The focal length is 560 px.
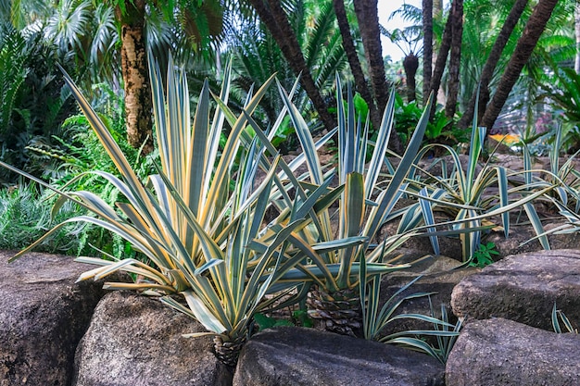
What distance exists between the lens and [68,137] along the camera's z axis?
17.3 ft

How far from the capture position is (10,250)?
2738 mm

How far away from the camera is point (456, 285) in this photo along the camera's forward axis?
76.6 inches

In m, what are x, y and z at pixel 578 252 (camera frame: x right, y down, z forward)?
(1.11, 0.23, 2.18)

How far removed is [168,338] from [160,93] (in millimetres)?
945

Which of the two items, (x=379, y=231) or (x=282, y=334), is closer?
(x=282, y=334)

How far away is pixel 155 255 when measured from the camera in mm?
2037

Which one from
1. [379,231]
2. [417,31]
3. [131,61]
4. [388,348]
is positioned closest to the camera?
[388,348]

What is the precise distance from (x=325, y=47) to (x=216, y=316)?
24.6ft

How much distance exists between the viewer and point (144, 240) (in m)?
2.06

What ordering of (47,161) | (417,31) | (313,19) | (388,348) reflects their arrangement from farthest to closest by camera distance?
1. (313,19)
2. (417,31)
3. (47,161)
4. (388,348)

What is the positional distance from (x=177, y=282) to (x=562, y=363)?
4.10 ft

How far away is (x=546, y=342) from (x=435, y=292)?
1.98 feet

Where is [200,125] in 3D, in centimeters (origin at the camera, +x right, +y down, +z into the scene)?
(-32, -24, 203)

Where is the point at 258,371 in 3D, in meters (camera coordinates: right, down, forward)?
(-0.10, 0.54, 1.71)

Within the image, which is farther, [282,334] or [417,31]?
[417,31]

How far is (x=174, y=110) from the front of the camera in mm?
2172

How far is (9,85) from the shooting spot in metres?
4.88

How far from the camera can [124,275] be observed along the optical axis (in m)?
2.37

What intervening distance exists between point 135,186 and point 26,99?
13.0 ft

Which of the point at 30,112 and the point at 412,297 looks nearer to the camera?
the point at 412,297

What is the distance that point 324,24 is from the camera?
27.2ft

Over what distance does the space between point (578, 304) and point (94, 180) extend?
9.14 ft
